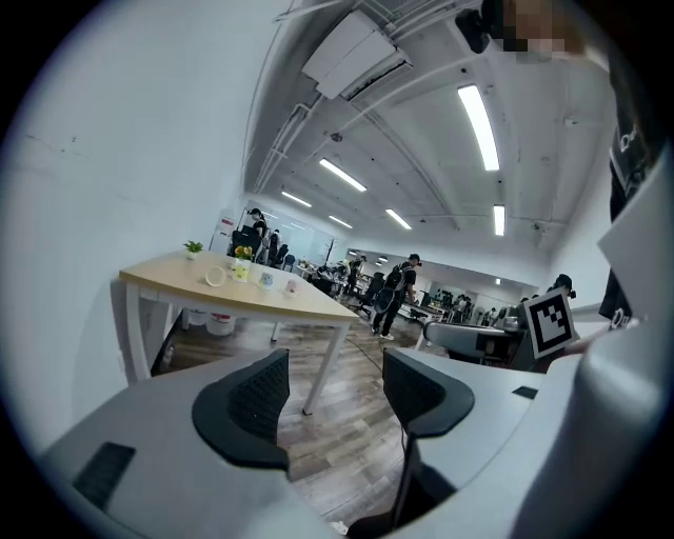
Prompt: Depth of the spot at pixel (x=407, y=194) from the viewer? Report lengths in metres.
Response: About 4.139 meters

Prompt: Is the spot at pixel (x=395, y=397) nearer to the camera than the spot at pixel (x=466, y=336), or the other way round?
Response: The spot at pixel (x=395, y=397)

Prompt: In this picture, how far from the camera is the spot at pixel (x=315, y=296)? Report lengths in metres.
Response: About 0.974 meters

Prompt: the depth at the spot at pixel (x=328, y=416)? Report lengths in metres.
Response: About 0.880 meters

